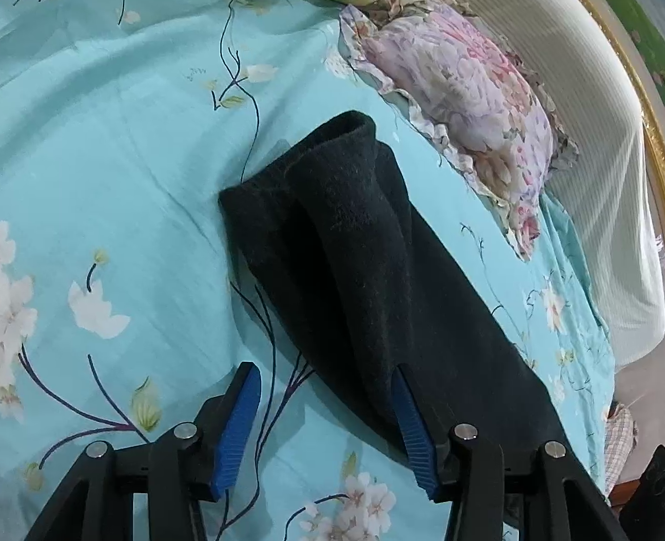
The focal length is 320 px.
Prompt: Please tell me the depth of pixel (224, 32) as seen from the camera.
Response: 8 inches

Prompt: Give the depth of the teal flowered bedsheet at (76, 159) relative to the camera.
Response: 4 inches

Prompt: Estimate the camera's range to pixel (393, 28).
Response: 14 inches

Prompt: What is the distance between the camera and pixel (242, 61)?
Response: 8 inches

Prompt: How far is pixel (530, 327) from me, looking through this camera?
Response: 17 inches

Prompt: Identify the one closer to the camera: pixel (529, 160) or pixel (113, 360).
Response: pixel (113, 360)

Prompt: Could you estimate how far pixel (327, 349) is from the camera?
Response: 6 inches

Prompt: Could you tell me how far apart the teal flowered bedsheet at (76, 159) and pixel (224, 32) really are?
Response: 7 inches

